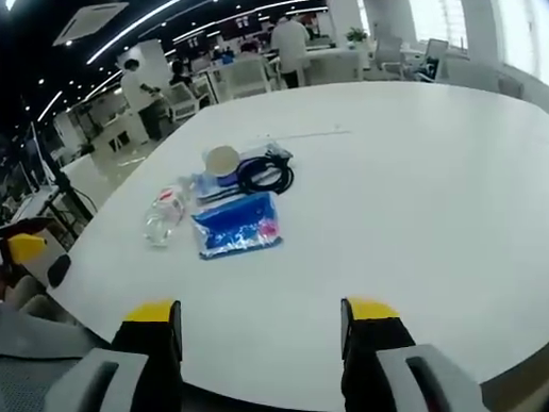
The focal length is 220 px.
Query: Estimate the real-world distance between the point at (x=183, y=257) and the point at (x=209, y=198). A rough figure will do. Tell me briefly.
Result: About 14 cm.
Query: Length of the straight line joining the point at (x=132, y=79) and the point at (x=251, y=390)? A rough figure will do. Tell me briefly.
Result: Straight line: 404 cm.
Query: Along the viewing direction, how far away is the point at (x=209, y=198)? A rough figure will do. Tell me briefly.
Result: The depth is 44 cm.
